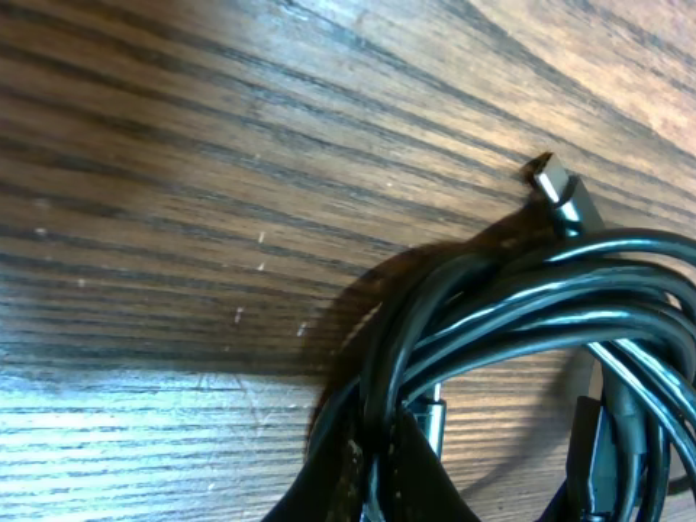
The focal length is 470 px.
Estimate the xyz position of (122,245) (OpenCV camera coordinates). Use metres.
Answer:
(-0.033, -0.002, 0.073)

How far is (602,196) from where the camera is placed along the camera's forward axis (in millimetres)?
103

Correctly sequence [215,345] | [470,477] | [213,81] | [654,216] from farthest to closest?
[470,477] > [654,216] > [215,345] > [213,81]

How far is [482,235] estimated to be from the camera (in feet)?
0.32

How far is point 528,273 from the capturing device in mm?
89

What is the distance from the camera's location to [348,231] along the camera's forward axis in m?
0.09

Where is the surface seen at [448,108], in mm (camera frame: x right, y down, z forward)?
(17, -26, 80)

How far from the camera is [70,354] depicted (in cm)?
7.8

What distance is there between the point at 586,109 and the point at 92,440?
0.11 metres

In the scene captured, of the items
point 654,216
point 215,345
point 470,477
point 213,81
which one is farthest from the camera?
point 470,477

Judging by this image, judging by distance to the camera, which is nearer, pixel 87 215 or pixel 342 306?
pixel 87 215

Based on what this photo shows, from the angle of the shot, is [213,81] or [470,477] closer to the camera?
[213,81]

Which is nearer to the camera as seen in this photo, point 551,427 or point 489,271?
point 489,271

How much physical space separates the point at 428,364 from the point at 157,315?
0.05 metres

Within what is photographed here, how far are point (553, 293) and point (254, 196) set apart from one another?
5.8 cm

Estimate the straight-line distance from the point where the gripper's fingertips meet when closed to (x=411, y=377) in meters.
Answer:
0.01

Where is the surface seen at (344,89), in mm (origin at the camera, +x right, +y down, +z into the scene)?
(0, -26, 72)

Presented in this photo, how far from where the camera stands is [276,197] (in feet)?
0.25

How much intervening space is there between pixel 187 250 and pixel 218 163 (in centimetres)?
1.5

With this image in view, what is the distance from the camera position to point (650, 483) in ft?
0.40

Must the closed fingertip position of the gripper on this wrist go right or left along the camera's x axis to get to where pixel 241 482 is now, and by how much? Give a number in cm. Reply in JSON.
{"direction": "left", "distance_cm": 2.9}

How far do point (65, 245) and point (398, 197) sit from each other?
0.05 m

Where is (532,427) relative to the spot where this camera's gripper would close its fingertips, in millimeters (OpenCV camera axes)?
(51, 17, 45)

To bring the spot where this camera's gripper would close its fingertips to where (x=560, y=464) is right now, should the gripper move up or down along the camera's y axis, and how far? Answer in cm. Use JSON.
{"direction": "down", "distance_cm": 3.8}

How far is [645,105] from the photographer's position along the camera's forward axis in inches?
3.73

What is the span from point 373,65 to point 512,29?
26 millimetres

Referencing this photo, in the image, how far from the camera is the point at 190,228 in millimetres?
75
